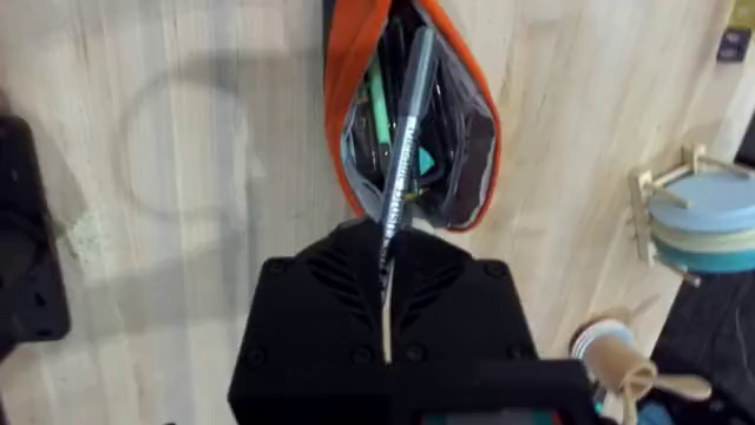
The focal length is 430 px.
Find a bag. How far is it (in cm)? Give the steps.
Pixel: (371, 27)
Edge pixels: (325, 115), (497, 115)
Size in pixels = 497 − 325 = 172 px
Physical size ≈ 11.5 cm
Distance from the camera = focal length × physical size ÷ size in pixels = 430 × 11.5 ÷ 172 = 28.8 cm
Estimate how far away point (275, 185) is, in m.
0.384
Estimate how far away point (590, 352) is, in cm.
53.4
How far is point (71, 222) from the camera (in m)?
0.356
